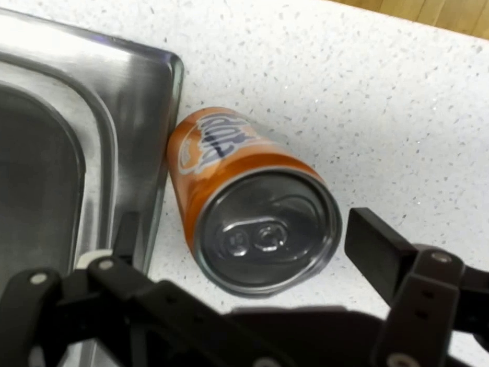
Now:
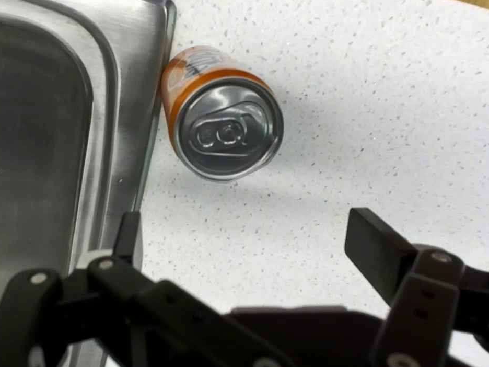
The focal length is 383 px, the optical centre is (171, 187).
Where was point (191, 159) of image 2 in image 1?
[216, 270]
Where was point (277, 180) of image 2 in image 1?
hidden
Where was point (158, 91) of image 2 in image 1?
[164, 160]
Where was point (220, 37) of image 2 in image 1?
[236, 96]
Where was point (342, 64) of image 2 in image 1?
[380, 121]
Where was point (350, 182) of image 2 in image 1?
hidden
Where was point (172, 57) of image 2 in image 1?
[179, 120]
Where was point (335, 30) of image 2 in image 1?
[371, 84]
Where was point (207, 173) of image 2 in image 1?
[237, 286]
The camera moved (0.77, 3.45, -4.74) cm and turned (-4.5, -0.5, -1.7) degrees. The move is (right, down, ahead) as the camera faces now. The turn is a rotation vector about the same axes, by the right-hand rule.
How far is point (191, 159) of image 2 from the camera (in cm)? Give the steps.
Match in image 1: (216, 270)
Lens distortion: small
With the camera's turn undone = (216, 270) rotated by (4.5, 0.5, 1.7) degrees = (217, 240)
Shift in y = 240 − 159 = 81 px
Pixels from centre = 240 − 187 = 53 px
Depth = (focal length × move down − pixels from centre × move ahead) / shift = (383 × 3.45 − 53 × (-4.74)) / 81 = (1321.35 − (-251.22)) / 81 = 1572.57 / 81 = 19.4 cm
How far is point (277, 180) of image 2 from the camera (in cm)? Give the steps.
Match in image 1: hidden, so can't triangulate
Estimated depth ≈ 32.1 cm
